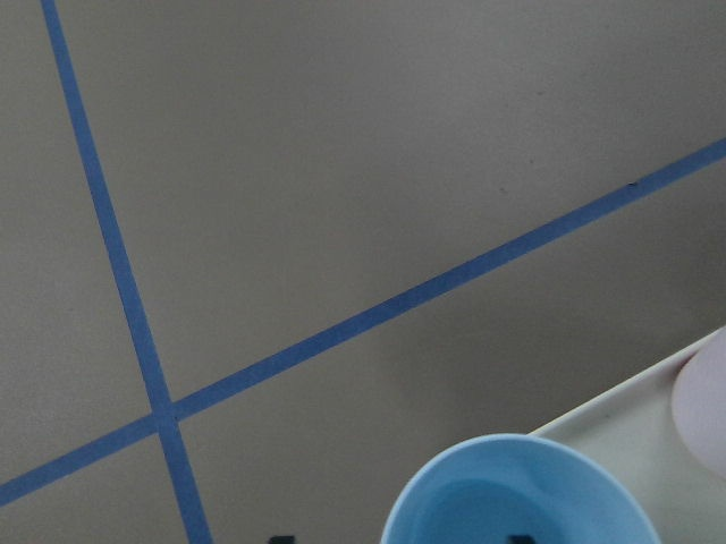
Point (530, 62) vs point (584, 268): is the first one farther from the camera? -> Yep
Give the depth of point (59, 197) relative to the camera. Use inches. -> About 12.4 inches
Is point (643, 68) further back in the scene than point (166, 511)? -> Yep
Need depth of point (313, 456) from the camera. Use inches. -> About 9.4 inches
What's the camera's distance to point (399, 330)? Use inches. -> About 10.2 inches
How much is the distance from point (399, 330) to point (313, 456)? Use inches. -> About 2.8 inches
